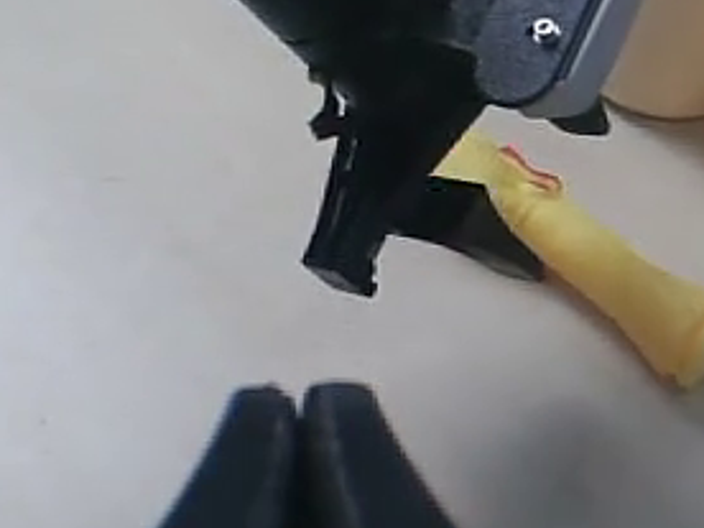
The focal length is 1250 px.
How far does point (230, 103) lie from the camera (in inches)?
23.75

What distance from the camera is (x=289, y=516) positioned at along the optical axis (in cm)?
9.5

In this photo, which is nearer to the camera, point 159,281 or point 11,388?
point 11,388

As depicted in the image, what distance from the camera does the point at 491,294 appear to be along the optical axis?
538mm

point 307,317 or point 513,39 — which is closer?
point 513,39

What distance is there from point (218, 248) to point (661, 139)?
9.16 inches

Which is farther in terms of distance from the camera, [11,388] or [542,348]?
[542,348]

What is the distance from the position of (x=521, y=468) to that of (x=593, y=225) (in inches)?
4.42

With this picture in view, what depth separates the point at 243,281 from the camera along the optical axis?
0.526m

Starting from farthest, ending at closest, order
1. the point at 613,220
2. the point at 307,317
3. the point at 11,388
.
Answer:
the point at 613,220 > the point at 307,317 > the point at 11,388

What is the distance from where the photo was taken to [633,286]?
1.679 feet

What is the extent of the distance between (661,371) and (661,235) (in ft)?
0.288

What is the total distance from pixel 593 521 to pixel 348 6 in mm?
217

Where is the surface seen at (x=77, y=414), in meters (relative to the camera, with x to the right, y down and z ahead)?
(-0.102, 0.056, 0.473)

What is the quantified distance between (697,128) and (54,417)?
347mm

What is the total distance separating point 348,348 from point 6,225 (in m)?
0.156

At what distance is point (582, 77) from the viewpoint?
0.339 metres

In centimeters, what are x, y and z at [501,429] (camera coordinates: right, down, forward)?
(5.7, 6.2, 49.1)

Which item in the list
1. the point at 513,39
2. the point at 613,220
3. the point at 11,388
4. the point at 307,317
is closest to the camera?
the point at 513,39

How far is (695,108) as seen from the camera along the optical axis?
621 millimetres

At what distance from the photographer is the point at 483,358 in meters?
0.514

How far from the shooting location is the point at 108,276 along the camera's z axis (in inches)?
20.45

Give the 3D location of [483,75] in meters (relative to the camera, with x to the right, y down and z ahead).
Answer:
(0.037, -0.053, 0.350)
